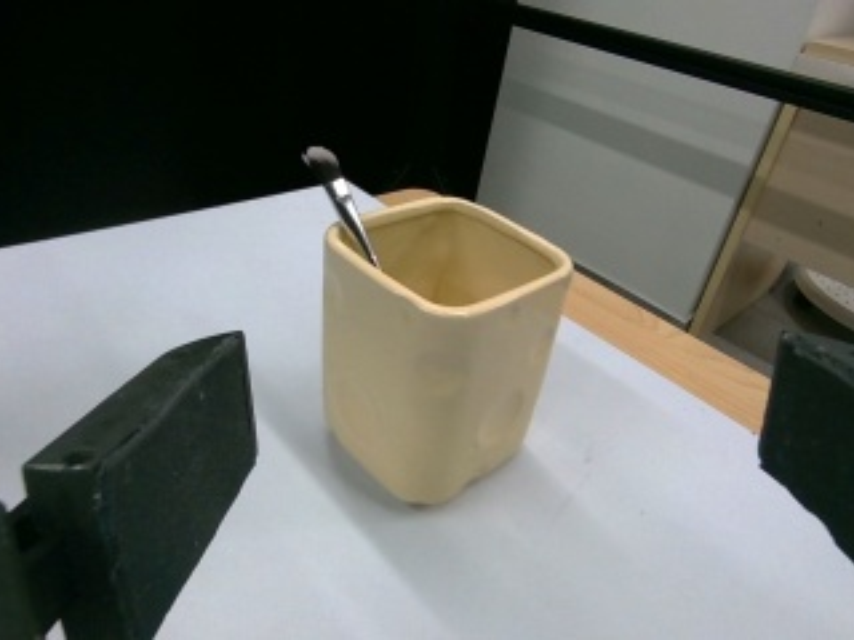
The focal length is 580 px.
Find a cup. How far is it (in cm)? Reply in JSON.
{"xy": [441, 321], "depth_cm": 19.3}
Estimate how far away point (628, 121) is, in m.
1.400
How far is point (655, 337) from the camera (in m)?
0.435
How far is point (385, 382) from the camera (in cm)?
22.4
